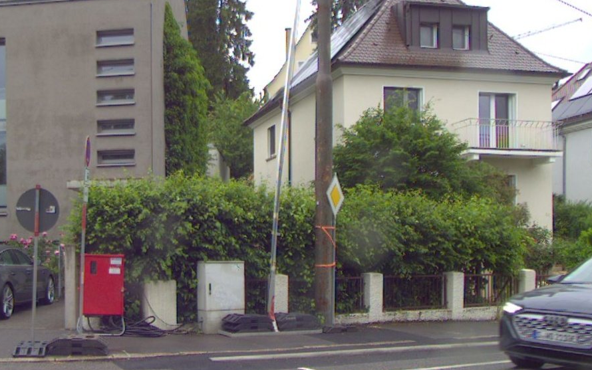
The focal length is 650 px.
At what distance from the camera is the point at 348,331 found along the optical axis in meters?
11.6

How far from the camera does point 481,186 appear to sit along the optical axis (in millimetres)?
20257

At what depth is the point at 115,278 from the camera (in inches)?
405

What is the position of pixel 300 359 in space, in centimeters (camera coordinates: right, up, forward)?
(6, -227, 888)

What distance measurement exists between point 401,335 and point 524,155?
17556mm

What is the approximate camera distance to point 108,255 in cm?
1024

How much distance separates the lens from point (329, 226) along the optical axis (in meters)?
13.0

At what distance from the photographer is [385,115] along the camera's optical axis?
2088 centimetres

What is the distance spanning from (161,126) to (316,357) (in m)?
12.8

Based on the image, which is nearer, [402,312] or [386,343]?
[386,343]

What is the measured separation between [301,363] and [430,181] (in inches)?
459

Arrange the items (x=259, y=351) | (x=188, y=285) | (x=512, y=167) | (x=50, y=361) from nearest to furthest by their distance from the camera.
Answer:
1. (x=50, y=361)
2. (x=259, y=351)
3. (x=188, y=285)
4. (x=512, y=167)

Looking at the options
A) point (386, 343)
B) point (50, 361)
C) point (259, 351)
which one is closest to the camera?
point (50, 361)

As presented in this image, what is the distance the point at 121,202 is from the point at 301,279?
401 cm

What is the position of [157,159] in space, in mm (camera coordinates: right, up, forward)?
(-4191, 790, 19711)

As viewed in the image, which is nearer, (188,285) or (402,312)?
(188,285)

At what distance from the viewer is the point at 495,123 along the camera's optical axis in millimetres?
26131

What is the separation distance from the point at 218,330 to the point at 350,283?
161 inches

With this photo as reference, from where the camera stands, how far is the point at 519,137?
2747 centimetres

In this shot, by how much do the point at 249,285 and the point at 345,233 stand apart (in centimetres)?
238

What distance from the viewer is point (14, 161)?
17.8 m

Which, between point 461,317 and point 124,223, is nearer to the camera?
point 124,223

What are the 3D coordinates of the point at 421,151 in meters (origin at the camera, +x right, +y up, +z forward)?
(3.36, 0.85, 19.31)
